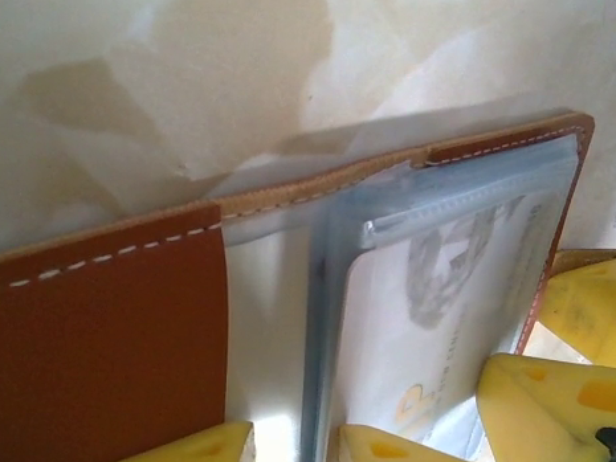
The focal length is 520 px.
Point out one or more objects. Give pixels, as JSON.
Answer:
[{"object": "upright clear sleeve leaf", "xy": [321, 335]}]

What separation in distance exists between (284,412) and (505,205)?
0.056m

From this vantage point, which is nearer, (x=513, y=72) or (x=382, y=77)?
(x=382, y=77)

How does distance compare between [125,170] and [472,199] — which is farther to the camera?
[472,199]

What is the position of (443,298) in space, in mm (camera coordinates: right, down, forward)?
(25, 13, 98)

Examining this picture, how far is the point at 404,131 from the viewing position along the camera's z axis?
0.297ft

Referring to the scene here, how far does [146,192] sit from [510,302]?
0.089m

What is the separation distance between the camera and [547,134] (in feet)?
0.374

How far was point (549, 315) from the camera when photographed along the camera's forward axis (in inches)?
6.18

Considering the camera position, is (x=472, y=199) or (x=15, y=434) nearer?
(x=15, y=434)

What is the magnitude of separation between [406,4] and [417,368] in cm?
6.6

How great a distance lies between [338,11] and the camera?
0.072m

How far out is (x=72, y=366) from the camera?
62 millimetres

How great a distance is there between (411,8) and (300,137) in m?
0.026

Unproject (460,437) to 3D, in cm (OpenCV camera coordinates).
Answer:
(3.9, 5.4, 13.3)

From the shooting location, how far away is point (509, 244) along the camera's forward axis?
108mm

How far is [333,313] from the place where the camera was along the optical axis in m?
0.083

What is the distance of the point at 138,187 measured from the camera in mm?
64
